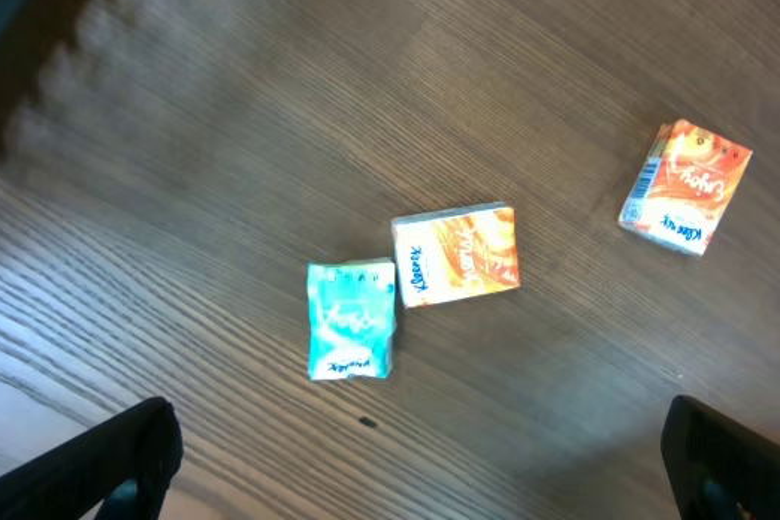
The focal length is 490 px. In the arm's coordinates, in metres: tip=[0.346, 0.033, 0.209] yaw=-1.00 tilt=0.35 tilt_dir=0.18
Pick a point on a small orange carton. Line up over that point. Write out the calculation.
Small orange carton: at (688, 178)
Spot straight below the gripper: (375, 266)
Offset right in the image ≈ 0.192 m
Offset up in the image ≈ 0.054 m
Image right, in the arm's axes = (cos(yaw), sin(yaw)) = (cos(-1.00), sin(-1.00)) = (0.540, -0.841)
Image up, in the arm's axes = (-sin(yaw), cos(yaw)) = (0.841, 0.540)
Move = offset right × image right + offset up × image up = 0.192 × (0.540, -0.841) + 0.054 × (0.841, 0.540) = (0.149, -0.132) m
Goal = tip + move = (0.346, 0.033) + (0.149, -0.132) = (0.495, -0.099) m
Length of the move = √(0.149² + (-0.132)²) = 0.199 m
Lined up to begin with (within 0.02 m)? 0.199 ≥ 0.02, so no
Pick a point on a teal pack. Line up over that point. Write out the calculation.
Teal pack: at (353, 286)
Spot straight below the gripper: (375, 266)
Offset right in the image ≈ -0.013 m
Offset up in the image ≈ -0.011 m
Image right, in the arm's axes = (cos(yaw), sin(yaw)) = (cos(-1.00), sin(-1.00)) = (0.540, -0.841)
Image up, in the arm's axes = (-sin(yaw), cos(yaw)) = (0.841, 0.540)
Move = offset right × image right + offset up × image up = -0.013 × (0.540, -0.841) + (-0.011) × (0.841, 0.540) = (-0.016, 0.005) m
Goal = tip + move = (0.346, 0.033) + (-0.016, 0.005) = (0.330, 0.038) m
Length of the move = √((-0.016)² + 0.005²) = 0.017 m
Lined up to begin with (within 0.02 m)? 0.017 < 0.02, so yes
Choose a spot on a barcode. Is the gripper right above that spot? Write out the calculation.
Barcode: at (646, 178)
Spot straight below the gripper: (375, 266)
Offset right in the image ≈ 0.174 m
Offset up in the image ≈ 0.054 m
Image right, in the arm's axes = (cos(yaw), sin(yaw)) = (cos(-1.00), sin(-1.00)) = (0.540, -0.841)
Image up, in the arm's axes = (-sin(yaw), cos(yaw)) = (0.841, 0.540)
Move = offset right × image right + offset up × image up = 0.174 × (0.540, -0.841) + 0.054 × (0.841, 0.540) = (0.139, -0.117) m
Goal = tip + move = (0.346, 0.033) + (0.139, -0.117) = (0.485, -0.084) m
Length of the move = √(0.139² + (-0.117)²) = 0.182 m
Lined up (within 0.02 m)? 0.182 ≥ 0.02, so no
